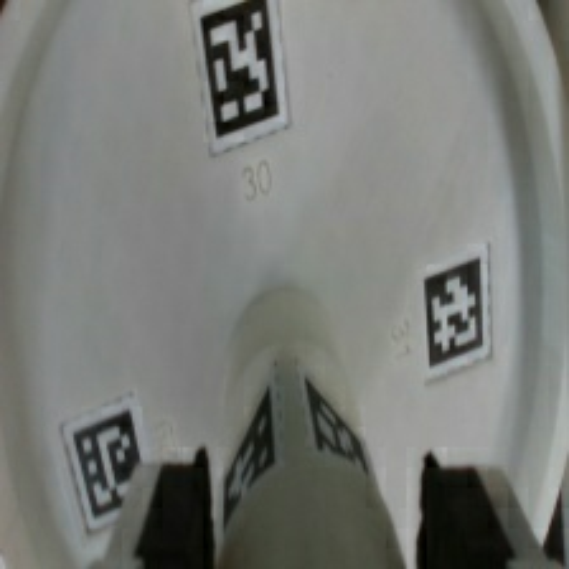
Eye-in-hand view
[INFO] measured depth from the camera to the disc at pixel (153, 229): 12.8 centimeters
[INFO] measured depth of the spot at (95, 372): 13.4 centimeters
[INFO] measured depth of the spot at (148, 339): 13.4 centimeters
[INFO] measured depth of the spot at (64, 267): 12.7 centimeters
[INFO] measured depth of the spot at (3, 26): 10.2 centimeters
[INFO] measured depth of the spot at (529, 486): 15.0 centimeters
